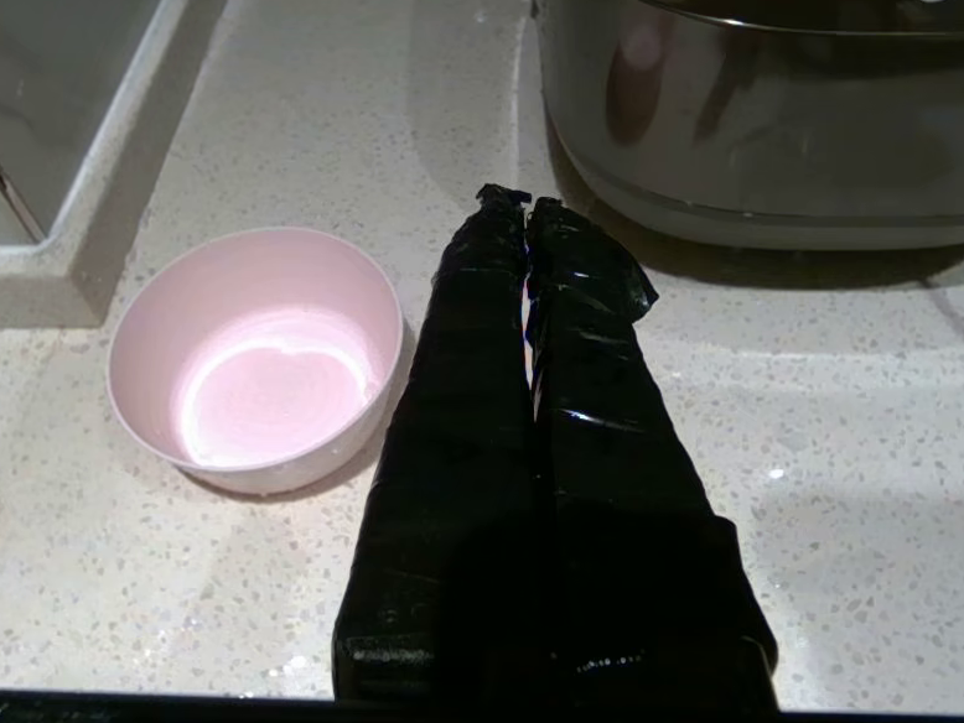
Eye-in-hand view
### the pink bowl how wide
4.5 inches.

